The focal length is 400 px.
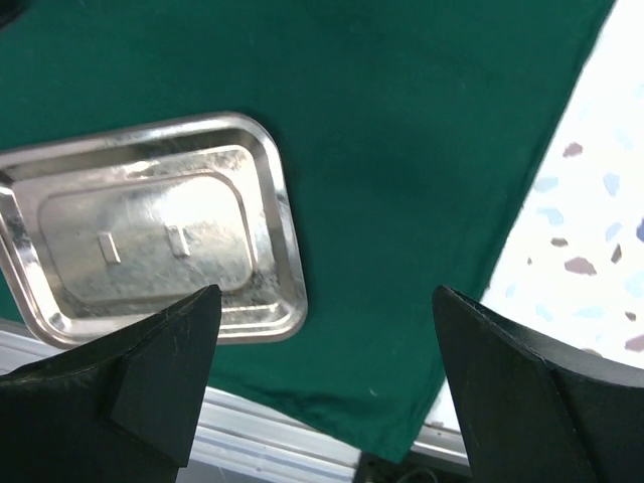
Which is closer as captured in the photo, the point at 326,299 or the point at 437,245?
the point at 437,245

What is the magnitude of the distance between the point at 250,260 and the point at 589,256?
0.750 feet

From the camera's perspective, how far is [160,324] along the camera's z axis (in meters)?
0.103

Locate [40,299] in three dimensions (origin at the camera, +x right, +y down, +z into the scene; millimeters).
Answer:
(-239, 42, 324)

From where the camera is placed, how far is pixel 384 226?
26.5 centimetres

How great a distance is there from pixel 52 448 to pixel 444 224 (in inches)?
9.25

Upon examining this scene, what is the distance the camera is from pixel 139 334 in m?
0.095

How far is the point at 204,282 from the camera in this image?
298 mm

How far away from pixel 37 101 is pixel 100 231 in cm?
9.7

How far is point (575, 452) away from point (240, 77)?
0.247m

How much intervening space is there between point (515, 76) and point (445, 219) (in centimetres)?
9.2

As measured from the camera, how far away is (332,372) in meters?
0.311

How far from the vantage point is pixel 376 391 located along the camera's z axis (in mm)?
310

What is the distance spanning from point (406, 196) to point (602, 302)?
0.152m

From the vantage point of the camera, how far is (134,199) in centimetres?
28.2

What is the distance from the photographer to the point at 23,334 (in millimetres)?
348

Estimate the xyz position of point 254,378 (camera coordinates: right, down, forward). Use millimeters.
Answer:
(-63, 108, 325)

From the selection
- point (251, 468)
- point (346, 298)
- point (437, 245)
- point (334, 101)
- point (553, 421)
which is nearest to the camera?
point (553, 421)

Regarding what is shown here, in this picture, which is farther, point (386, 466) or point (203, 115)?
point (386, 466)

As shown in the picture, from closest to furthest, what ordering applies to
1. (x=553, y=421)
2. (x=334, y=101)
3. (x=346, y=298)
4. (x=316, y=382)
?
1. (x=553, y=421)
2. (x=334, y=101)
3. (x=346, y=298)
4. (x=316, y=382)

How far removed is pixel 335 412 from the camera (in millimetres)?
319

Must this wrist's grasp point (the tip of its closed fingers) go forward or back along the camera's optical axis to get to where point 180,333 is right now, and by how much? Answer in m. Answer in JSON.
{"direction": "back", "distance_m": 0.039}

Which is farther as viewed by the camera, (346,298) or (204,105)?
(346,298)

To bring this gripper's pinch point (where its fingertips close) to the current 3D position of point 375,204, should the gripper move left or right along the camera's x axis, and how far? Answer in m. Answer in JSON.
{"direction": "right", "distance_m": 0.031}

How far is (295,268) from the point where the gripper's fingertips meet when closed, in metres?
0.135

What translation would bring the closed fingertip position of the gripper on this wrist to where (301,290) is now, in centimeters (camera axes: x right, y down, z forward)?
(-1.9, 1.3, 13.7)

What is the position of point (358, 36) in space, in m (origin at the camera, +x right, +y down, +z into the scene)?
(0.017, -0.122, 0.228)
